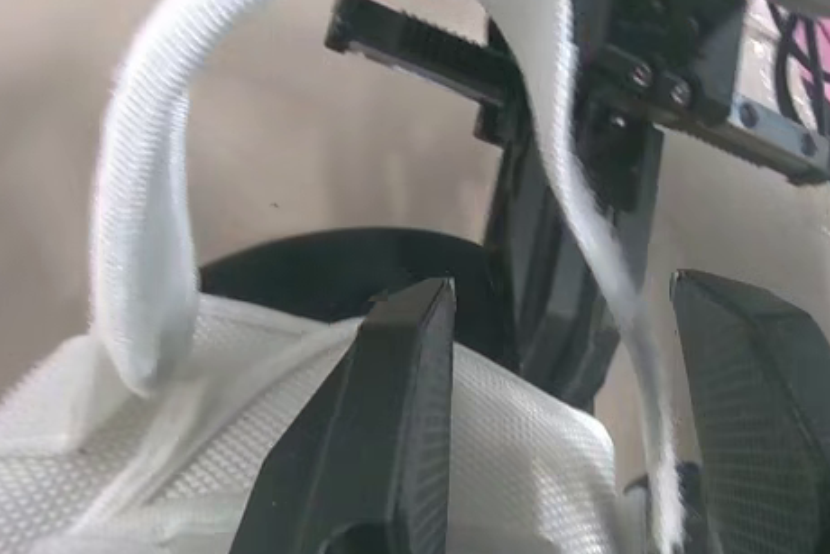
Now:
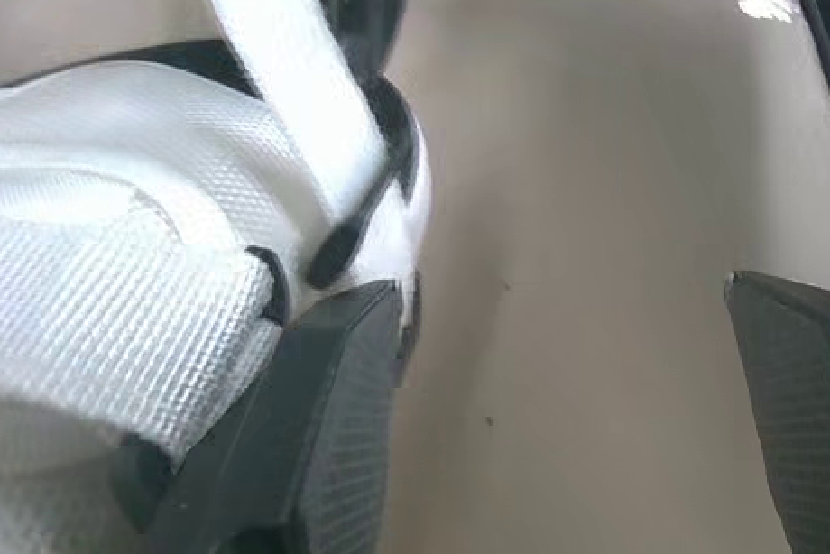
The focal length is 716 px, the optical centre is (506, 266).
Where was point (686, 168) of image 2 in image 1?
hidden
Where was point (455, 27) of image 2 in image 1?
hidden
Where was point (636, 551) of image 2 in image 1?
out of view
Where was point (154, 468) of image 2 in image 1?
on the gripper
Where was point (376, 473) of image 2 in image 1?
on the gripper
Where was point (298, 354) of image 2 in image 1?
on the gripper
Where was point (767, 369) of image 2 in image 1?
on the gripper
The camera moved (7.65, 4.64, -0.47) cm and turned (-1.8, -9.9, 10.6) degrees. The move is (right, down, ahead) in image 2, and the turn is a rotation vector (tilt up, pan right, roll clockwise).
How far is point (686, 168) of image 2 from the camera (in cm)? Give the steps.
Same point in image 1: hidden, so can't triangulate
Estimated depth ~ 21.8 cm
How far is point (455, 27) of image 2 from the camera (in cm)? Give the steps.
Same point in image 1: hidden, so can't triangulate
Estimated depth ~ 23.8 cm
